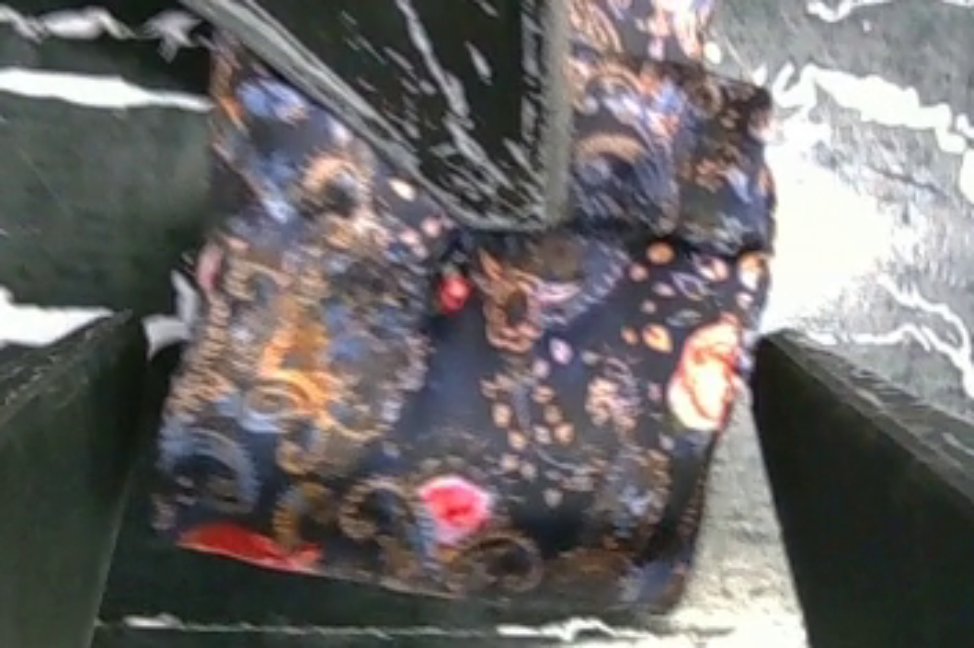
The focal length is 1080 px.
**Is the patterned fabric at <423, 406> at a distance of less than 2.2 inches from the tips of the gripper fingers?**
yes

